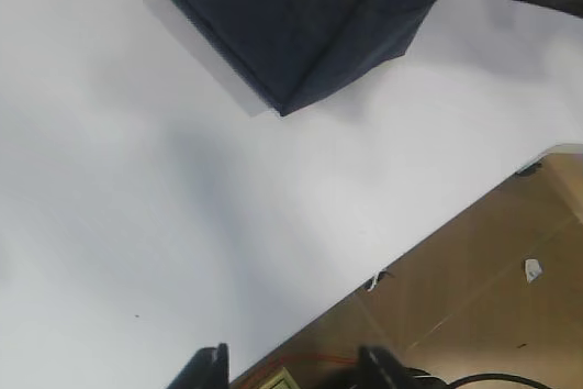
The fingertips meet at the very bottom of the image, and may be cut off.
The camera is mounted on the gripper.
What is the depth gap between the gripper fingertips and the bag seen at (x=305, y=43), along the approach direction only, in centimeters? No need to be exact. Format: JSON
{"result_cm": 21}
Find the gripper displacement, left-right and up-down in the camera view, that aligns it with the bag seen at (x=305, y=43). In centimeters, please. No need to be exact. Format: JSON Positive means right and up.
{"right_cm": 1, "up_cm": 7}
